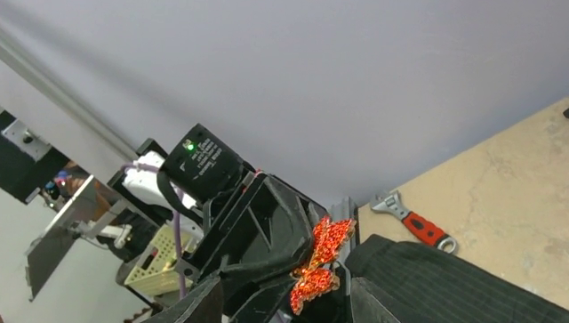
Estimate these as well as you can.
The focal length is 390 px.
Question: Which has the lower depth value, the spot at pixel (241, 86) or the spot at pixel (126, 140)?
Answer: The spot at pixel (241, 86), it seems.

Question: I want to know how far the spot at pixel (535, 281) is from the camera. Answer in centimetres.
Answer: Somewhere near 47.5 centimetres.

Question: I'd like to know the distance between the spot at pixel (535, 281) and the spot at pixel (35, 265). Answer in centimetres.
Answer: Straight line: 121.8 centimetres.

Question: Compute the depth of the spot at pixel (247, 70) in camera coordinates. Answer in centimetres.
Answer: It's 73.6 centimetres away.

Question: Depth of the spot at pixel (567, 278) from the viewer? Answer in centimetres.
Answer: Maybe 45.1 centimetres.

